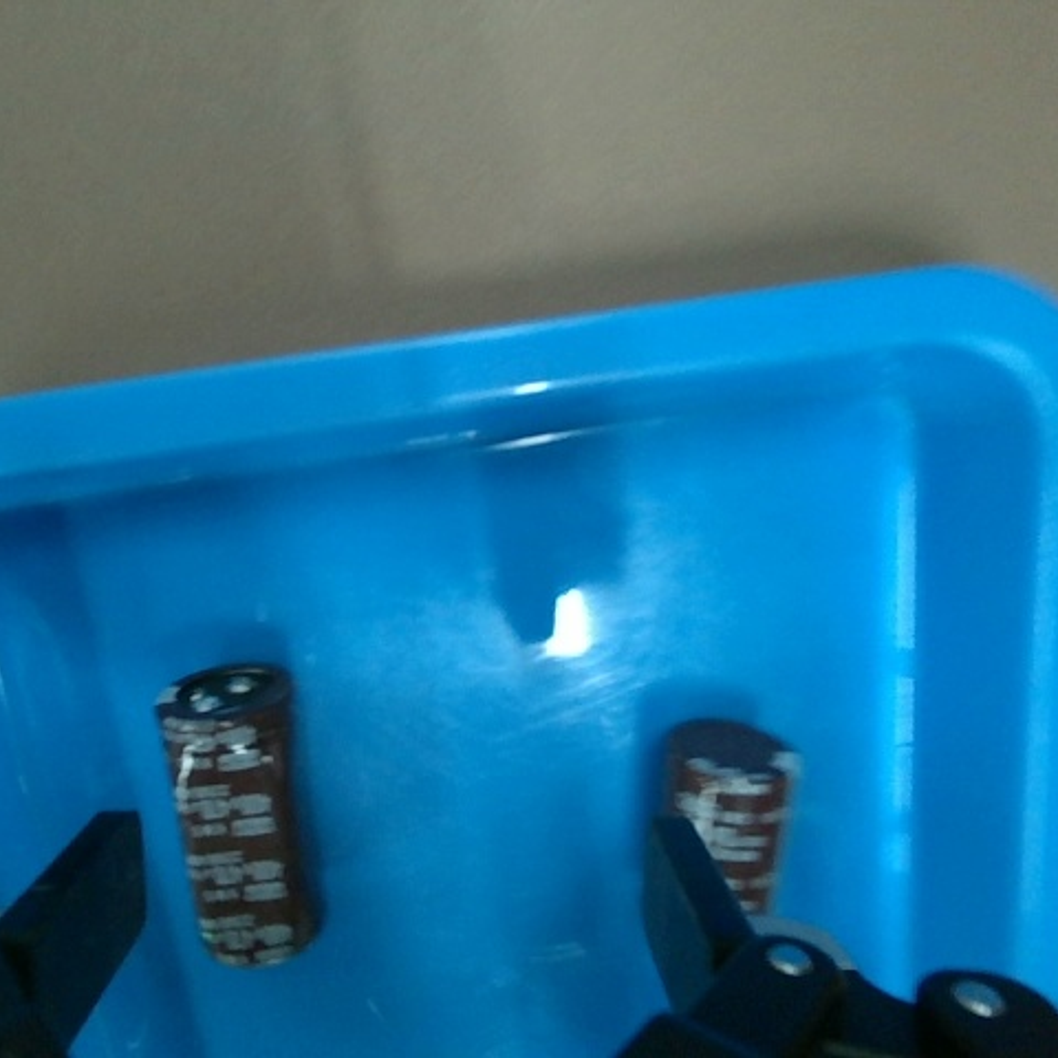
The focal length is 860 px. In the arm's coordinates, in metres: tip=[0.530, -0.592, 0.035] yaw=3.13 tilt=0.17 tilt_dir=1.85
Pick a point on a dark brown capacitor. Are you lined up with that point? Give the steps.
Dark brown capacitor: pixel (223, 717)
Going straight down, the gripper lands at: (396, 751)
Error right in the image: about -0.034 m
Error up in the image: about 0.024 m
Image right, in the arm's axes = (cos(yaw), sin(yaw)) = (cos(3.13), sin(3.13)) = (-1.000, 0.012)
Image up, in the arm's axes = (-sin(yaw), cos(yaw)) = (-0.012, -1.000)
Move = error right * image right + error up * image up = -0.034 * (-1.000, 0.012) + 0.024 * (-0.012, -1.000) = (0.034, -0.024) m
Goal = tip + move = (0.530, -0.592) + (0.034, -0.024) = (0.564, -0.616) m
Length of the move = sqrt(0.034^2 + (-0.024)^2) = 0.042 m
Lined up (within 0.02 m)? 0.042 >= 0.02, so no
